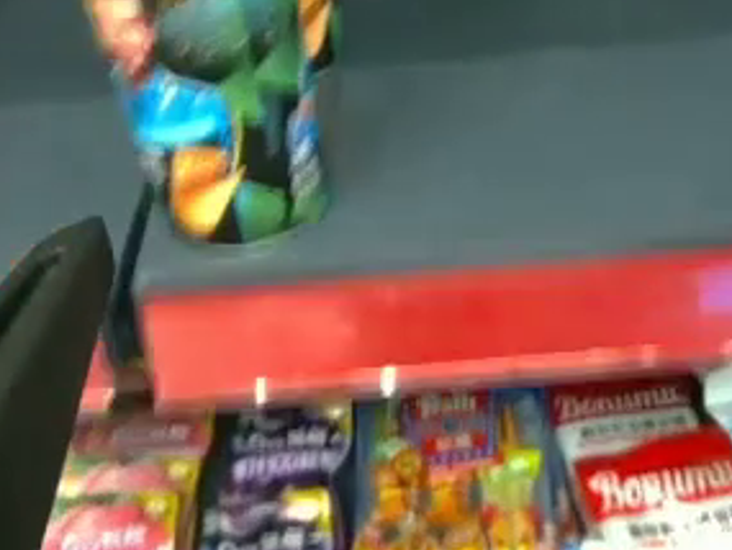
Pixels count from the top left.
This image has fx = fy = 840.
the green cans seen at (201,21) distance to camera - 10.2 in.
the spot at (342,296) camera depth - 11.9 in.
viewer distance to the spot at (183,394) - 12.5 in.
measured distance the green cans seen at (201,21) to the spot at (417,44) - 7.3 in.
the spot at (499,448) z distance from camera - 27.0 in.
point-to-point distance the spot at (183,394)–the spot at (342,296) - 2.8 in.
